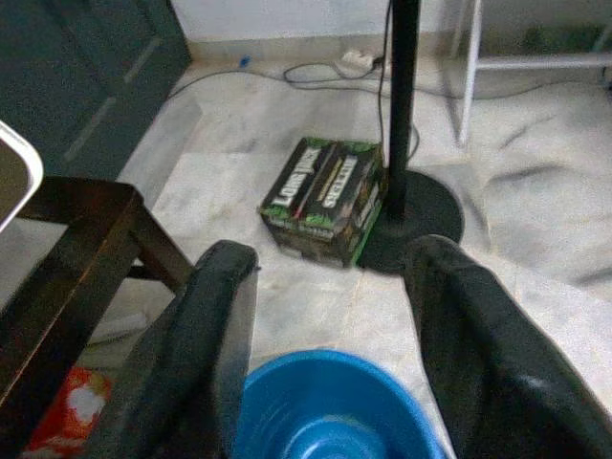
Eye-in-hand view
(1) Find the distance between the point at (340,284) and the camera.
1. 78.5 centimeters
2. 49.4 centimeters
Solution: 1. 78.5 centimeters
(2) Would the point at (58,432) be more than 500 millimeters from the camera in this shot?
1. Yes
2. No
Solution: 1. Yes
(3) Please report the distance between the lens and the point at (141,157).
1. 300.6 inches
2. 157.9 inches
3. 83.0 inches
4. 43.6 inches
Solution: 4. 43.6 inches
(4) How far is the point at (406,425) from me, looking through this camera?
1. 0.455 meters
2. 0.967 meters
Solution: 1. 0.455 meters
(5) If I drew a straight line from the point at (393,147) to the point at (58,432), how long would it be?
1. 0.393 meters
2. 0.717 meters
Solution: 2. 0.717 meters
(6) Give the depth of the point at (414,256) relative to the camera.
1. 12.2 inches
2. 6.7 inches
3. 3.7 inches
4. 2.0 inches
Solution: 3. 3.7 inches
